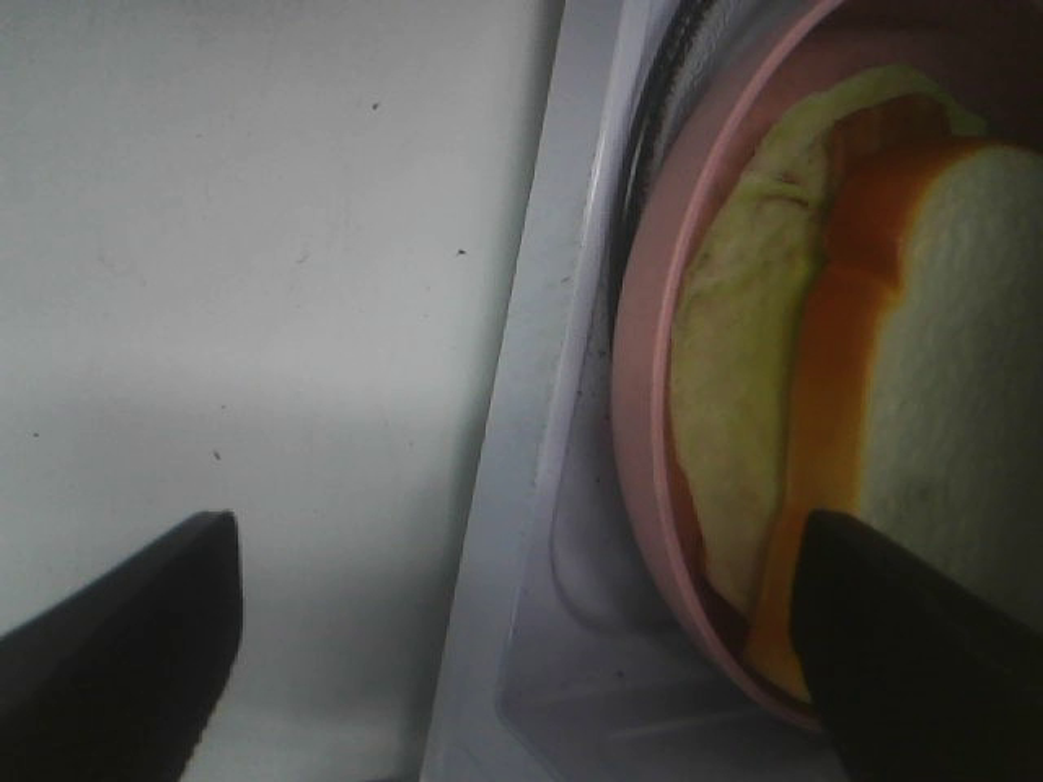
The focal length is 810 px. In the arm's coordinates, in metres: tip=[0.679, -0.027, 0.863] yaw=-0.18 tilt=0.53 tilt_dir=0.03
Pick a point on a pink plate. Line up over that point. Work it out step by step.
Pink plate: at (980, 48)
Where the gripper would land: (290, 373)
Offset right in the picture: about 0.168 m
Offset up in the picture: about 0.087 m
Picture right, in the arm's axes = (cos(yaw), sin(yaw)) = (cos(-0.18), sin(-0.18)) = (0.984, -0.179)
Picture up, in the arm's axes = (-sin(yaw), cos(yaw)) = (0.179, 0.984)
Move = offset right * picture right + offset up * picture up = 0.168 * (0.984, -0.179) + 0.087 * (0.179, 0.984) = (0.181, 0.056) m
Goal = tip + move = (0.679, -0.027) + (0.181, 0.056) = (0.860, 0.029) m
Distance to move = sqrt(0.181^2 + 0.056^2) = 0.189 m
Lined up before the move (within 0.02 m)? 0.189 >= 0.02, so no
